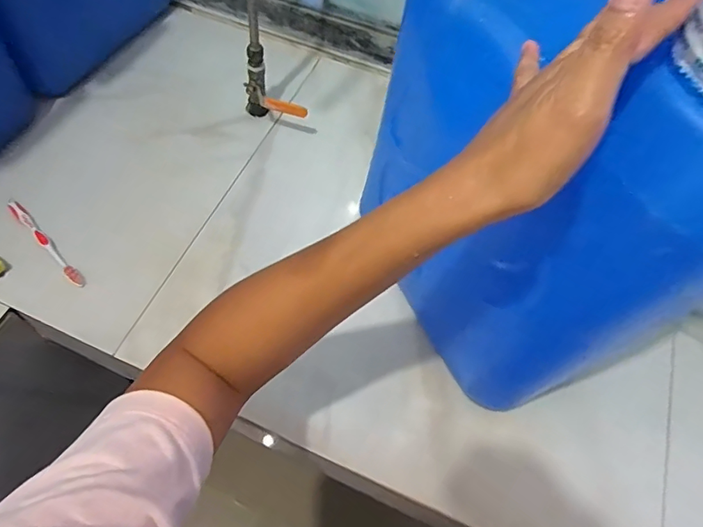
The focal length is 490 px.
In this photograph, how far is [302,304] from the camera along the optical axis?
29.4cm

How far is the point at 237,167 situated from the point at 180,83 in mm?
193

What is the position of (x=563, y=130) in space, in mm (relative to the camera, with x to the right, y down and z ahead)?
(90, -57, 217)

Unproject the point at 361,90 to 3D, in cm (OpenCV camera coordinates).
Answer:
(1.4, -28.9, 82.2)

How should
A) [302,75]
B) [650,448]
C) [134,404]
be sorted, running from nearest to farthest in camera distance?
[134,404] < [650,448] < [302,75]

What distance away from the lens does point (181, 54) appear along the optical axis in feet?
2.524

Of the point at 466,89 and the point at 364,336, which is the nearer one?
the point at 466,89

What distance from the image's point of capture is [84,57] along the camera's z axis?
72.1cm

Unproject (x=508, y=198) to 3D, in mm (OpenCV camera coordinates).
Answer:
(73, -30, 237)

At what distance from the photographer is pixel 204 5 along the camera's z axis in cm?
85.1

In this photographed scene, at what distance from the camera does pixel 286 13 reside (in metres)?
0.815

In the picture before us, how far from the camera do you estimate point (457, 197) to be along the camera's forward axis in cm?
24.7

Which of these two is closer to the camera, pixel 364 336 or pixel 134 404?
pixel 134 404

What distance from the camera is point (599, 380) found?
1.932 ft

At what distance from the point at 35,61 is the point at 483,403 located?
0.745m

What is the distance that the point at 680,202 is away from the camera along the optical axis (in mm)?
273

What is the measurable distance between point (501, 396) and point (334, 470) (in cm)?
19.5

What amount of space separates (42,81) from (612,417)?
0.860 metres

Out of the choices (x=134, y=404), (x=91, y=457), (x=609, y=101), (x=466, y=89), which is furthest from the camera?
(x=466, y=89)

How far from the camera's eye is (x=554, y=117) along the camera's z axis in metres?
0.217

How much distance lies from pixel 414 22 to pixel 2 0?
568 millimetres

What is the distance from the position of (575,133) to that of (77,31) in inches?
30.29

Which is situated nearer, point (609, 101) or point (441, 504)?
point (609, 101)
